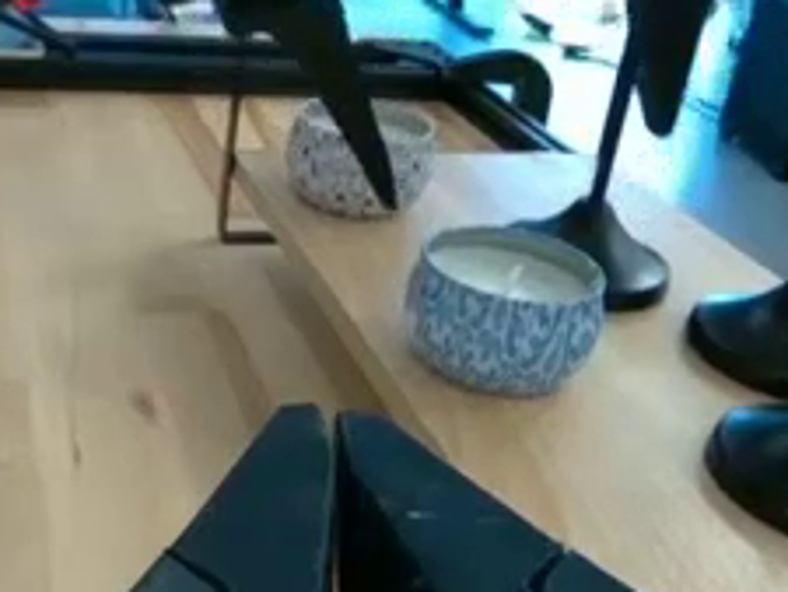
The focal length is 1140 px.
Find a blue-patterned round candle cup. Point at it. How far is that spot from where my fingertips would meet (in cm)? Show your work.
Where the fingertips would meet: pixel (359, 475), depth ~ 10.9 cm
Blue-patterned round candle cup: pixel (506, 292), depth ~ 36.6 cm
Forward = object depth - fingertip depth = 36.6 - 10.9 = 25.7 cm
Right of the fingertips ~ 7.2 cm
Down from the fingertips ~ -1.5 cm
Distance = sqrt(forward**2 + right**2 + down**2) = sqrt(25.7**2 + 7.2**2 + (-1.5)**2) = 26.7 cm
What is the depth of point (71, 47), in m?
0.753
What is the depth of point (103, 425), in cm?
40.2
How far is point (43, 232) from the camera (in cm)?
53.9
